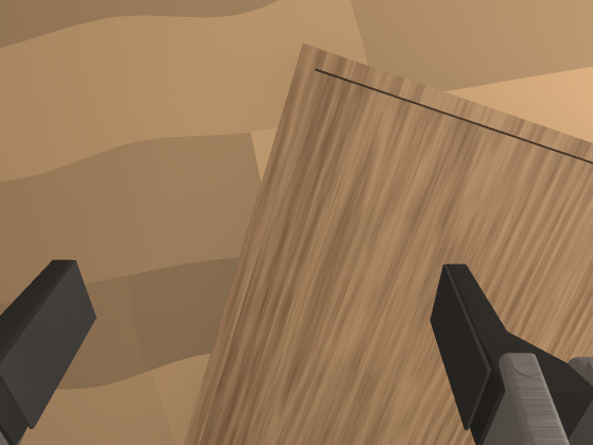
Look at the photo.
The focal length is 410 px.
left-right and up-down from the gripper axis to the spot at pixel [580, 3] ... Right by 12.9 cm, up by 5.9 cm
end effector lateral offset to the tray at pixel [386, 251] ... Right by 4.9 cm
claw alignment to the spot at pixel [118, 93] ... Left by 6.8 cm, up by 2.7 cm
the tray at pixel [386, 251] distance along gripper axis ... 7.0 cm
forward reach from the fingertips to the spot at pixel [118, 93] ... 8.8 cm
